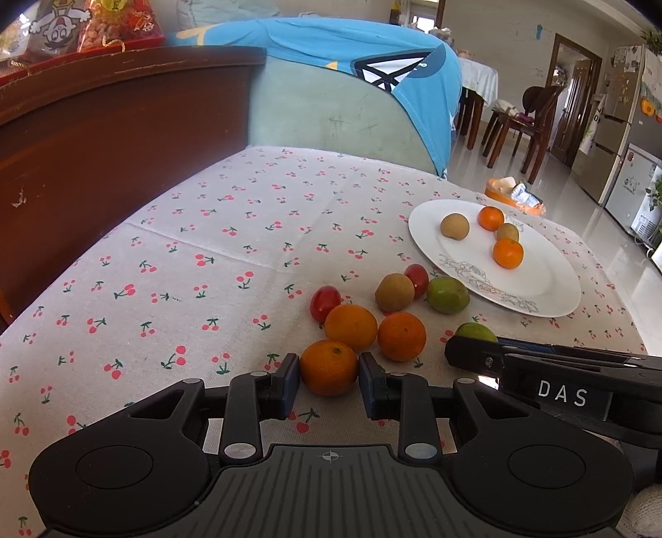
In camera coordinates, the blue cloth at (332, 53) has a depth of 35.2 centimetres.
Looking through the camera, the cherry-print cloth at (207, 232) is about 25.5 centimetres away.
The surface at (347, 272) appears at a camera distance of 24.2 centimetres.
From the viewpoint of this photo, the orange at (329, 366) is 13.8 centimetres away.
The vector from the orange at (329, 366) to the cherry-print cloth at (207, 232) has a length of 18.0 centimetres.
